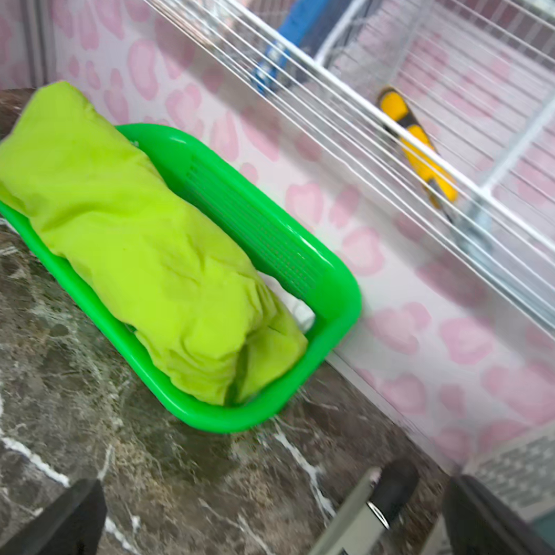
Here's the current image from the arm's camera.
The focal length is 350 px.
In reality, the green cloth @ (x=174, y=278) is 99 mm wide.
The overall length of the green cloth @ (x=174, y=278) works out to 300 mm.
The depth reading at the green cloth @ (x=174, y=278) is 266 mm.
